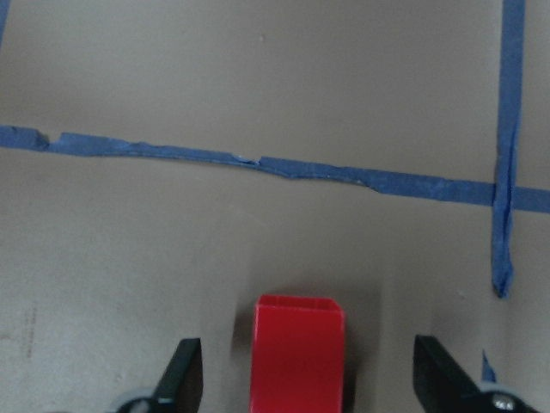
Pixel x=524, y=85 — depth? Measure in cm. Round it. 18 cm
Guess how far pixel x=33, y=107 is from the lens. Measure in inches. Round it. 7 in
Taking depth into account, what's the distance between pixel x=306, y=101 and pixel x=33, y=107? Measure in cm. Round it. 12 cm
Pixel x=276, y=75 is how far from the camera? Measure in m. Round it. 0.18 m
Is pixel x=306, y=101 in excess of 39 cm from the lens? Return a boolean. false
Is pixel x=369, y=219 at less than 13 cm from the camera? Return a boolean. false
